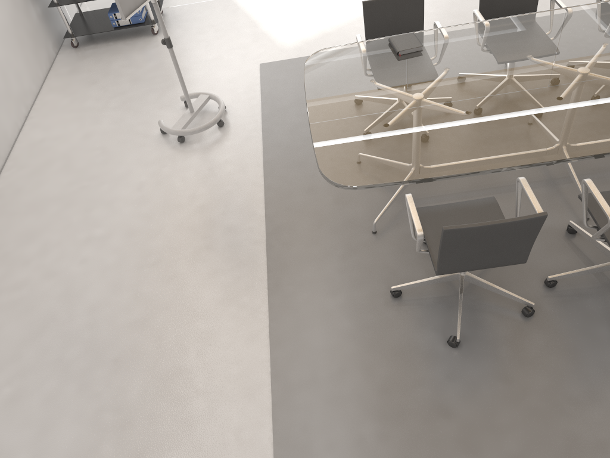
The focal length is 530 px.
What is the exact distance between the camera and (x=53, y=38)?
5.40 metres

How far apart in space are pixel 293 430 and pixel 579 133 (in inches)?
77.2

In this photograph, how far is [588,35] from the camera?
121 inches

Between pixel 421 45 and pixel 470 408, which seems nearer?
pixel 470 408

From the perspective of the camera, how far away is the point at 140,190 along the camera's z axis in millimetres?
3800

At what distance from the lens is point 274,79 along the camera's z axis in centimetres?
455

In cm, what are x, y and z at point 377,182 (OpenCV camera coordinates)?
(34, -22, 249)

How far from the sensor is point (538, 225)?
2.18m

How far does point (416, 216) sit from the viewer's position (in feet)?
7.92

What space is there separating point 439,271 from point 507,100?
41.0 inches

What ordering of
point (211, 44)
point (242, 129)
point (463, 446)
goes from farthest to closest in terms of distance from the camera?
point (211, 44), point (242, 129), point (463, 446)

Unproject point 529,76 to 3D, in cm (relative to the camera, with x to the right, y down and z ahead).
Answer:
(123, -83, 289)

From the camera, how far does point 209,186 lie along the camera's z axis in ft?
12.2

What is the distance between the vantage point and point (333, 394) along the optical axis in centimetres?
257

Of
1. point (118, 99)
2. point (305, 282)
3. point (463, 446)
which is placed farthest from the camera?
point (118, 99)

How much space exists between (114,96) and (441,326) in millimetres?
3545

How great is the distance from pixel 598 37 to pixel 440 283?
1705 mm

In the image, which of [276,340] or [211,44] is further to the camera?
[211,44]

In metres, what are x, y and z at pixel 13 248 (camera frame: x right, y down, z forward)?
(-1.96, 0.13, 3.57)

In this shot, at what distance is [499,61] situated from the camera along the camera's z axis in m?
3.03

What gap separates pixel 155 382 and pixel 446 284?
1.64m

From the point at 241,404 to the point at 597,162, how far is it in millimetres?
2659

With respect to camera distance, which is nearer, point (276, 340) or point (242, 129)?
point (276, 340)
